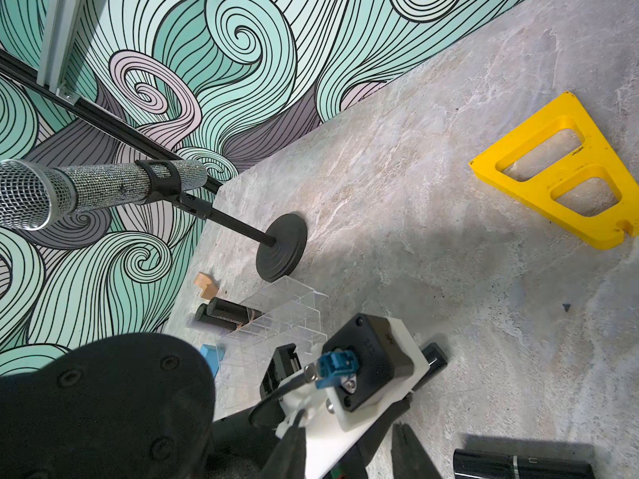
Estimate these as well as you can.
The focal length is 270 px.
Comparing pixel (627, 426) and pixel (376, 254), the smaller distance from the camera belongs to pixel (627, 426).
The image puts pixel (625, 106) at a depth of 17.3 centimeters.
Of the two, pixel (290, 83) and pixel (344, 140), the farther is pixel (290, 83).
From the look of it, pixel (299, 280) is 37.6 centimeters from the camera.
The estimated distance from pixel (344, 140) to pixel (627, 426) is 37.3 centimeters.
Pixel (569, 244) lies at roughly 17.6 centimeters from the camera.
